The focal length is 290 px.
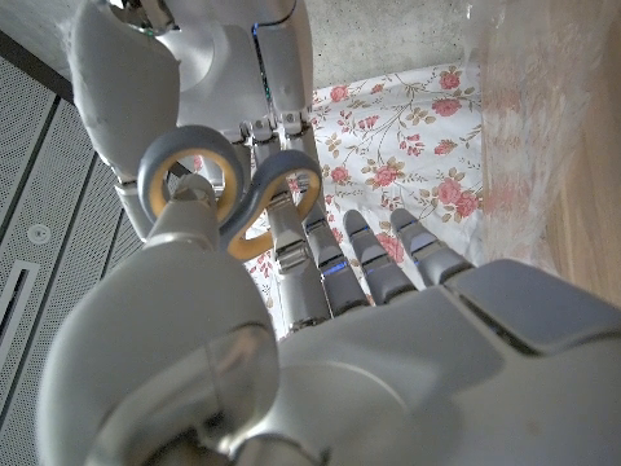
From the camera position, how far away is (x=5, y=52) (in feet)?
3.489

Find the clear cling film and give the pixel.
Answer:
[525, 143]

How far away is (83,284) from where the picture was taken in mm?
1300

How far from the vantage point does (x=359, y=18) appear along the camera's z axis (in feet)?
2.709

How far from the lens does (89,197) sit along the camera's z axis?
132.6cm

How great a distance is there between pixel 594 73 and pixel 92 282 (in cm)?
168.4

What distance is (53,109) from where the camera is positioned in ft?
3.950

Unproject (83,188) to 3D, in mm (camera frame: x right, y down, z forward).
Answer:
(-1019, -183, 1303)

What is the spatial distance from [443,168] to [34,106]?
150.5 centimetres

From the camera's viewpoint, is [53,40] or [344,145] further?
[53,40]

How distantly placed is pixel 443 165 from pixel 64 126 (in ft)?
4.885

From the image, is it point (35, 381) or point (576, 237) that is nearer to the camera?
point (576, 237)

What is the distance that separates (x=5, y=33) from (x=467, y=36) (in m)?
1.557

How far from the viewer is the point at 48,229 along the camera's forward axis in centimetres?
118.6

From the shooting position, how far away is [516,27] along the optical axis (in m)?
0.418

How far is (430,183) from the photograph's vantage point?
2.340 feet

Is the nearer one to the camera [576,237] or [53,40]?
[576,237]

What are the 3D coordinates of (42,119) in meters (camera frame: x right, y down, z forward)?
(-1.072, -0.414, 1.167)
